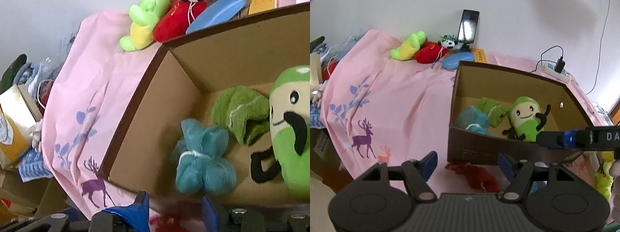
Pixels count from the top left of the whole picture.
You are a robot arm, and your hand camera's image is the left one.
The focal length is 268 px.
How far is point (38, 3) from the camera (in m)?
0.800
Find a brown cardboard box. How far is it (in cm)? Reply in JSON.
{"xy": [142, 115], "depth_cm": 31.4}
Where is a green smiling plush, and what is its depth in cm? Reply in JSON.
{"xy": [304, 132], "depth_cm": 19.3}
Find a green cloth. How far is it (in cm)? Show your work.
Location: (241, 111)
Edge pixels: (229, 131), (260, 92)
Apparent size = √((260 − 229)² + (131 − 92)²) = 50 px
Actual size ≈ 6.1 cm
Depth = focal length × actual size ÷ apparent size = 268 × 6.1 ÷ 50 = 32.7 cm
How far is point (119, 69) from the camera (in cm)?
63.0
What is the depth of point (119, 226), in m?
0.098
